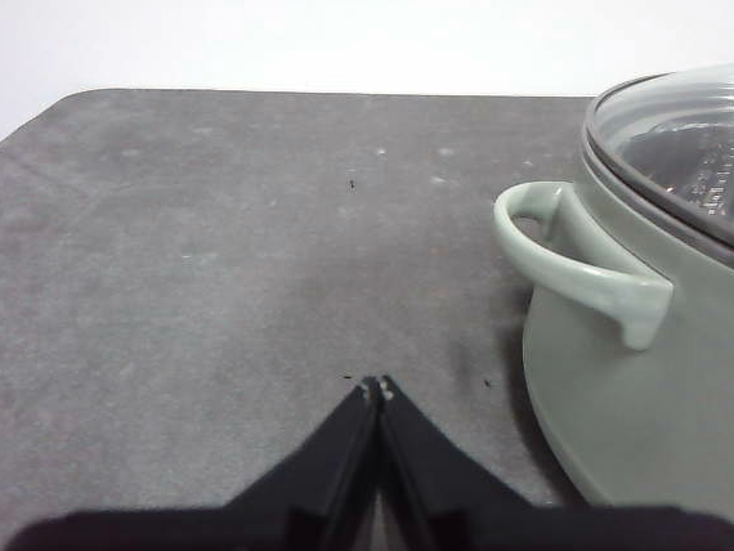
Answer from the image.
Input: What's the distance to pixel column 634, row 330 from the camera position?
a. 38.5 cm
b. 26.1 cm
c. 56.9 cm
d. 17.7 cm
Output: d
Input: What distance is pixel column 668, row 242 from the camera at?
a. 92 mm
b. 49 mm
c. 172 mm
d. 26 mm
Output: c
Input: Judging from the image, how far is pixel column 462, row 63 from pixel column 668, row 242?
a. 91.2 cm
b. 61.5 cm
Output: b
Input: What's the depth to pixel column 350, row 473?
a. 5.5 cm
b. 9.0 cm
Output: b
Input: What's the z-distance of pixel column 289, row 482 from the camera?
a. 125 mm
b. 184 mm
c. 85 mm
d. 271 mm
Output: c
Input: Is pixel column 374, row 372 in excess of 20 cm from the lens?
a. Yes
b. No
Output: a
